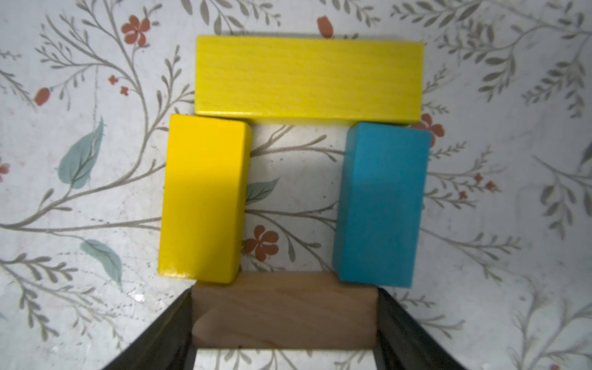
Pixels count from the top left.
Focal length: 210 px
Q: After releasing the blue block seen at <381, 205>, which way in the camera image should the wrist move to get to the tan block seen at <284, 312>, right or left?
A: Left
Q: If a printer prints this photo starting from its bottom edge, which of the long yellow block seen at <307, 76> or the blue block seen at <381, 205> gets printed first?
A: The blue block
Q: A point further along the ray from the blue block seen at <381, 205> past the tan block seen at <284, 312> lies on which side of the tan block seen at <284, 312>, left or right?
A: Left
